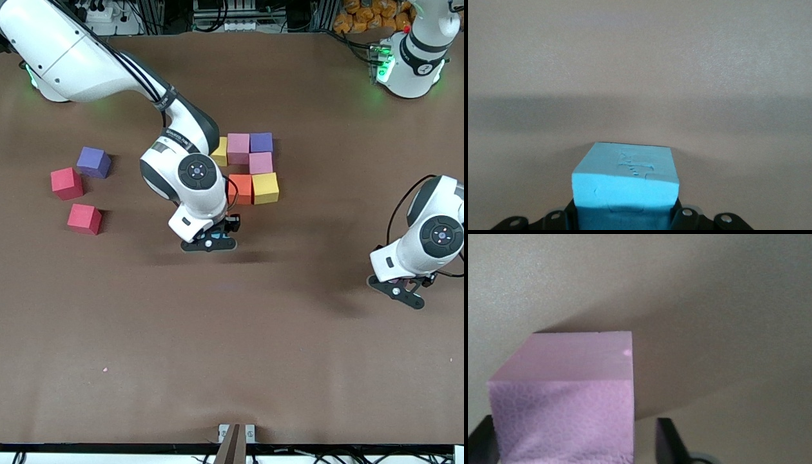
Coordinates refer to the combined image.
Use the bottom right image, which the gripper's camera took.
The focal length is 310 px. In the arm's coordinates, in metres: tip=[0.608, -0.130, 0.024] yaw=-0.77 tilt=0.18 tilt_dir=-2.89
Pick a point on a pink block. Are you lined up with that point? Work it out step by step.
Pink block: pixel (568, 404)
Spot straight below the gripper: (578, 436)
Error right in the picture ≈ 0.002 m
Error up in the picture ≈ 0.038 m
Picture right, in the arm's axes = (cos(yaw), sin(yaw)) = (cos(-0.77), sin(-0.77)) = (0.718, -0.696)
Picture up, in the arm's axes = (-sin(yaw), cos(yaw)) = (0.696, 0.718)
Move = error right × picture right + error up × picture up = 0.002 × (0.718, -0.696) + 0.038 × (0.696, 0.718) = (0.028, 0.026) m
New position = tip + move = (0.608, -0.130) + (0.028, 0.026) = (0.636, -0.104) m
Distance to move = √(0.028² + 0.026²) = 0.038 m
Lined up (within 0.02 m)? 0.038 ≥ 0.02, so no
